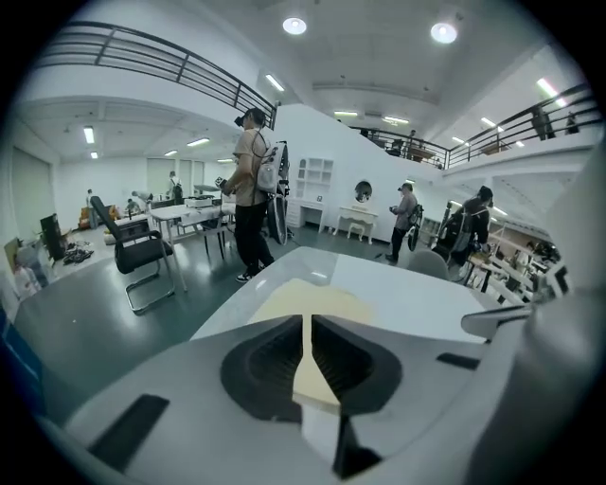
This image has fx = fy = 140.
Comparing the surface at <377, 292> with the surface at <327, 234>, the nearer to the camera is the surface at <377, 292>.
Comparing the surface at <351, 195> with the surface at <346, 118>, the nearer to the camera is the surface at <351, 195>.
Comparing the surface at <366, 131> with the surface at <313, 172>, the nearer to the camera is the surface at <313, 172>.
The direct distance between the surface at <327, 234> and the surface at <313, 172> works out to 1.7 metres.
